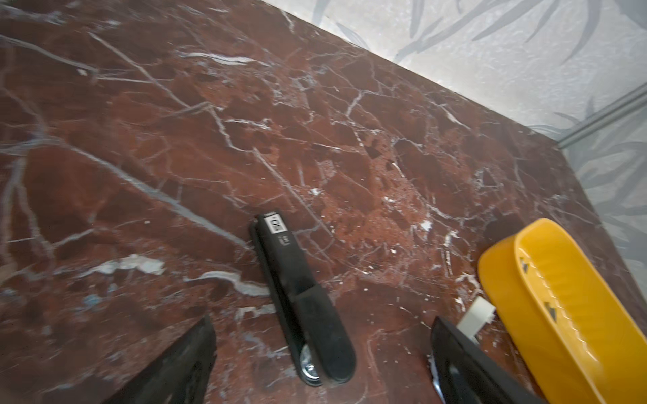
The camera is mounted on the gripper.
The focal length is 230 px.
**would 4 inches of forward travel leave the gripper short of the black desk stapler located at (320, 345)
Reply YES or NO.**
NO

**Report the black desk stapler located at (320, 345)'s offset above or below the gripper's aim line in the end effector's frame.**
2.8 inches down

